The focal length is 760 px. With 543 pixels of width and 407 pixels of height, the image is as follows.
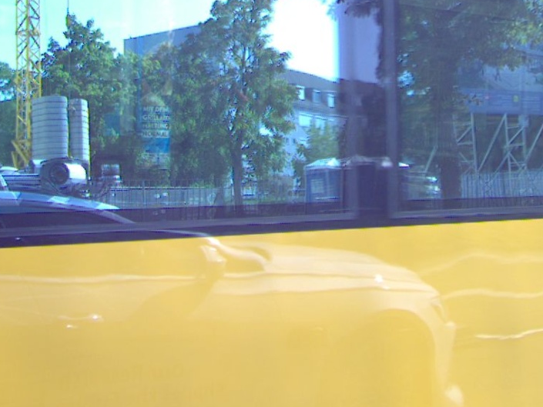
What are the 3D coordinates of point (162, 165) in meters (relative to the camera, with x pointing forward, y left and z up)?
(2.10, 0.31, 0.10)

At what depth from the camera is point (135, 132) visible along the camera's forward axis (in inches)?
94.7

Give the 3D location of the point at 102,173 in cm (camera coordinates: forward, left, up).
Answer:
(247, 56, 10)

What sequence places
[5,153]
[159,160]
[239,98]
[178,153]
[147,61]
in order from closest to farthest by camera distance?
[5,153] < [239,98] < [178,153] < [159,160] < [147,61]

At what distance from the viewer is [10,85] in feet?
4.83

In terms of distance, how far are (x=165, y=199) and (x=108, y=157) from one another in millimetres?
460

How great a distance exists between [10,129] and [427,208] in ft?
4.11

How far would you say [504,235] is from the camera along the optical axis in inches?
98.3

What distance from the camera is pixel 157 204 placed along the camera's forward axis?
2225mm

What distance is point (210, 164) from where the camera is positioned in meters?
2.11

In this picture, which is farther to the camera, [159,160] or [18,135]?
[159,160]

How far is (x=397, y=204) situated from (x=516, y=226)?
518mm

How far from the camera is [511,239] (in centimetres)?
251

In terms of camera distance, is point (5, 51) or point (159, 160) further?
point (159, 160)

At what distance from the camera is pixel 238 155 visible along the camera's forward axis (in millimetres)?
2000

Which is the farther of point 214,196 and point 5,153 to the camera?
point 214,196

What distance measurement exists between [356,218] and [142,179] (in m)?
0.66

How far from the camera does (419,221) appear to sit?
7.44 feet

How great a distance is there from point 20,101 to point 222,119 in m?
0.63

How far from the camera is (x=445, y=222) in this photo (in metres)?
2.31

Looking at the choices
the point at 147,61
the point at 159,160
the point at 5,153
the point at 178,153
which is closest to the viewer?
the point at 5,153

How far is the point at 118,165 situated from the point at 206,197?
2.01ft

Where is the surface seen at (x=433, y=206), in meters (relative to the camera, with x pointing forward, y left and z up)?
(2.28, -0.46, 0.00)
